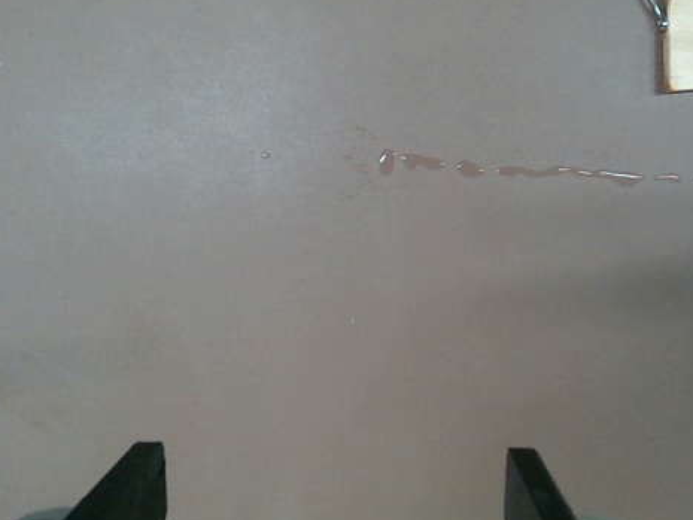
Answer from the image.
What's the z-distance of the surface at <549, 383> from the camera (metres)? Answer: 0.627 metres.
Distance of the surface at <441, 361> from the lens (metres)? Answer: 0.634 metres.
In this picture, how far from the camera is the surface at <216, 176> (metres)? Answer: 0.619 metres.
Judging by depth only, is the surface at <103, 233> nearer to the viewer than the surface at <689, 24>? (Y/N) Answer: N.
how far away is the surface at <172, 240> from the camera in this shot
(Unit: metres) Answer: 0.637 metres.
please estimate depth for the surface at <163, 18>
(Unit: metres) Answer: 0.594 metres.
